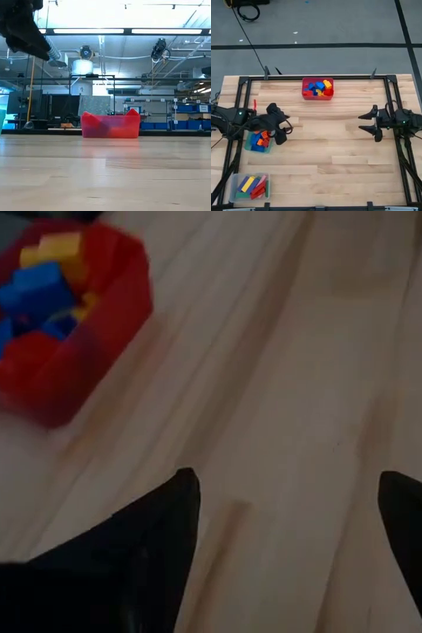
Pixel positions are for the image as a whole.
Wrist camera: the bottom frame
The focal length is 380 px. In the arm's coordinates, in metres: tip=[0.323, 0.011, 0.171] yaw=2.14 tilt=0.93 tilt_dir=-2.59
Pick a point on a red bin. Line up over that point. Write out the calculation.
Red bin: at (60, 328)
Where the gripper would land: (275, 595)
Gap right in the image ~ -0.177 m
Gap up in the image ~ 0.197 m
Image right, in the arm's axes = (cos(yaw), sin(yaw)) = (cos(2.14), sin(2.14)) = (-0.539, 0.842)
Image up, in the arm's axes = (-sin(yaw), cos(yaw)) = (-0.842, -0.539)
Move = gap right * image right + gap up * image up = -0.177 * (-0.539, 0.842) + 0.197 * (-0.842, -0.539) = (-0.070, -0.255) m
Goal = tip + move = (0.323, 0.011) + (-0.070, -0.255) = (0.253, -0.244) m
Distance to move = sqrt((-0.070)**2 + (-0.255)**2) = 0.264 m
Lined up to begin with (within 0.02 m)? 0.264 >= 0.02, so no
